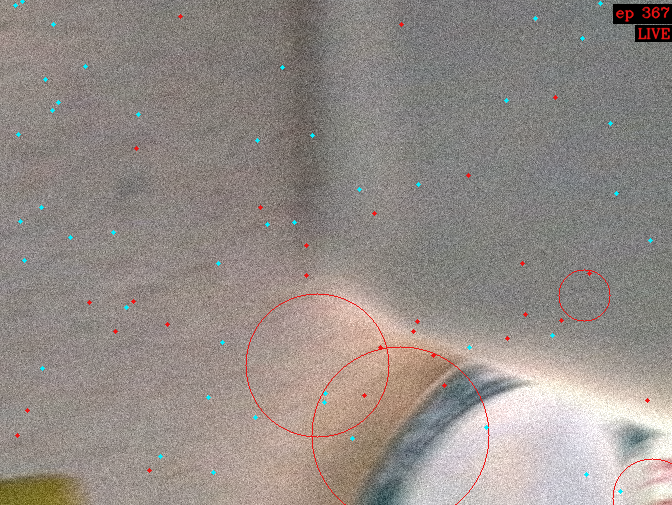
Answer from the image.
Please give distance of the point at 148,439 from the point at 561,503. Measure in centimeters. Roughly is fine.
17 cm
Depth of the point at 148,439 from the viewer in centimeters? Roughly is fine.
26 cm
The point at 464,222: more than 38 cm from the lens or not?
no
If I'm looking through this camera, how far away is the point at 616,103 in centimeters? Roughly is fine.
18 cm
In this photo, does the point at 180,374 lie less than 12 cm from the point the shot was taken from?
no
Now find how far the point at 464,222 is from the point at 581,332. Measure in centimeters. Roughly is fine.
4 cm
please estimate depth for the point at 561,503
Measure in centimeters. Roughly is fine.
36 cm
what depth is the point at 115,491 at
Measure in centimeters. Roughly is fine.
26 cm
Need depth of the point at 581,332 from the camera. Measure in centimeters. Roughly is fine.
19 cm
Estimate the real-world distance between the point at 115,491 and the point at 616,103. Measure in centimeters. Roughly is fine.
16 cm
